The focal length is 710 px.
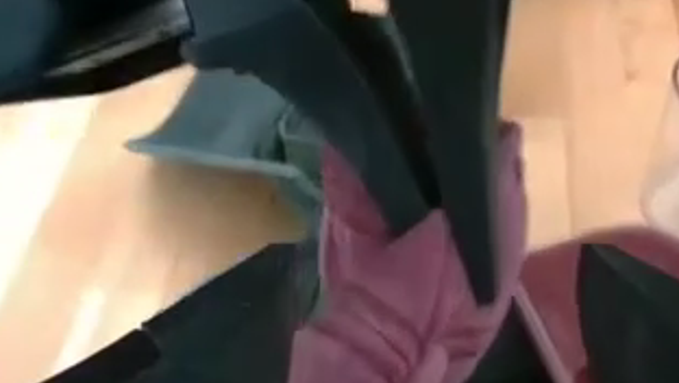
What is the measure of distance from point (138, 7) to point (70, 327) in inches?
11.75

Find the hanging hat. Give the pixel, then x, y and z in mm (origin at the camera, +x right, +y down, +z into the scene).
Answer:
[405, 310], at (14, 25, 150)

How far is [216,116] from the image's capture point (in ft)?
1.538

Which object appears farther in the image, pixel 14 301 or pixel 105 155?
pixel 105 155

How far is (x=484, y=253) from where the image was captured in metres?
0.155

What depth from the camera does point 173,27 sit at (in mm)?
170

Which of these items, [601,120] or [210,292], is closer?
[210,292]

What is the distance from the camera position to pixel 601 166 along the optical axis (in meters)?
0.464

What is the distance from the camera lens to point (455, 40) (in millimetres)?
140

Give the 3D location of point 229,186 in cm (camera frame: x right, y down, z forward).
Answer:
(-7.2, -0.4, 47.2)

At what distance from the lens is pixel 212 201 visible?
465 millimetres

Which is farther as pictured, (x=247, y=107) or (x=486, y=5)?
(x=247, y=107)

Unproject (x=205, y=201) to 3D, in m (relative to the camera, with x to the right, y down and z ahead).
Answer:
(-0.086, 0.006, 0.465)

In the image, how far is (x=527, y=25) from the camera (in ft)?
1.819

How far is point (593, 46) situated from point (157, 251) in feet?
1.167

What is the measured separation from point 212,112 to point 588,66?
281 mm

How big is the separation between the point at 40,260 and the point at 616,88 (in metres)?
0.411

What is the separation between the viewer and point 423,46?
14.2cm
